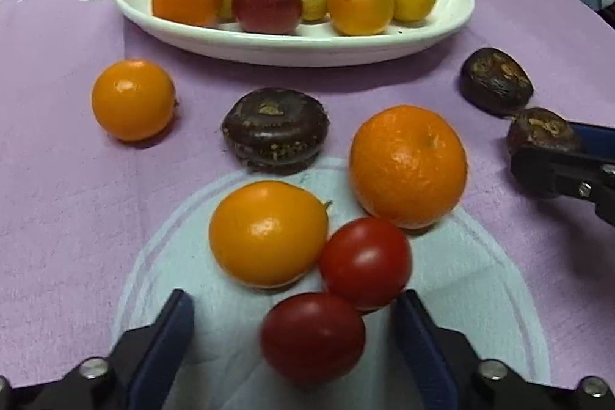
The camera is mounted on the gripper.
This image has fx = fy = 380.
Question: Width of the yellow-orange fruit please. Answer in centimetres. Roughly is fine. Just the number.
Answer: 4

Question: Say which is more distant from the camera: the big orange or the red tomato.
Answer: big orange

